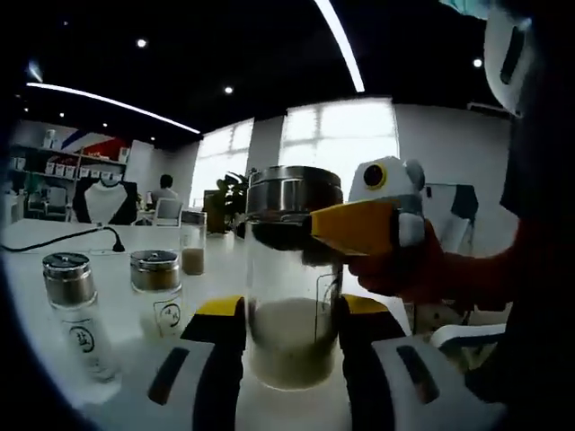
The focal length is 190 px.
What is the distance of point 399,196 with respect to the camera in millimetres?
156

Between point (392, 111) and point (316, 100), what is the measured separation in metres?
1.172

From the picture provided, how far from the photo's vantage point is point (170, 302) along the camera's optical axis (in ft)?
0.358

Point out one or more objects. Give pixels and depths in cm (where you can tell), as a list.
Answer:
- seasoning bottle [291, 269]: 8.2 cm
- white table [128, 359]

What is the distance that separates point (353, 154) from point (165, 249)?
2.383 metres

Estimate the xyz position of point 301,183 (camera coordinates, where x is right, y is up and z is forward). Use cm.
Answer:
(0.3, 1.4, 8.2)

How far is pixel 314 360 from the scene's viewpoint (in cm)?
8.1

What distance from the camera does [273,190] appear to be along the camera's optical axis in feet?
0.270

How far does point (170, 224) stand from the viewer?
224.6 cm

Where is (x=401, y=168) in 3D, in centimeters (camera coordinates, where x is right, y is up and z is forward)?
(10.5, 4.6, 16.1)

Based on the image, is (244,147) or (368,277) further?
(244,147)

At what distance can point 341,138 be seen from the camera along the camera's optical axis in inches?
95.22

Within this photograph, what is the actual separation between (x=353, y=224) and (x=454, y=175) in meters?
2.559

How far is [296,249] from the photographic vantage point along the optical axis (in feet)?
0.271

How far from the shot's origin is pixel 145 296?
0.318 feet

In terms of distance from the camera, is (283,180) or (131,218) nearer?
(283,180)

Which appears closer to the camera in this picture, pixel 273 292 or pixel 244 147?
pixel 273 292

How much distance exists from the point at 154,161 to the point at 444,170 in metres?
6.051
